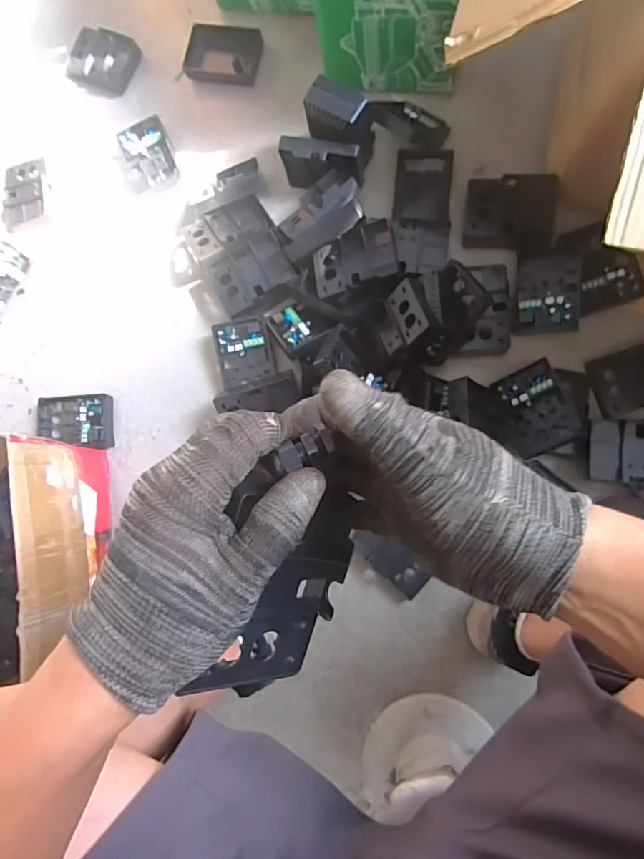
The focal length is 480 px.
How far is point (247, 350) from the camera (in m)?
0.741
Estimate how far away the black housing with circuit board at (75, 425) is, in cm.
80.4
